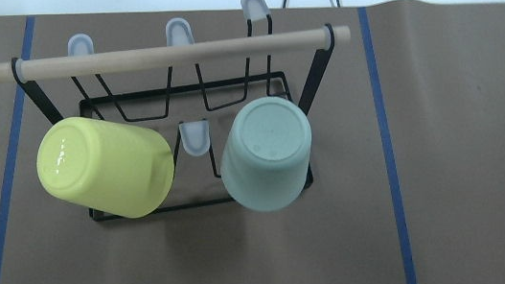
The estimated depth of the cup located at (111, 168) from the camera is 31 cm.
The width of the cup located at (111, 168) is 6 cm.
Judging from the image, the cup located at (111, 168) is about 10 cm long.
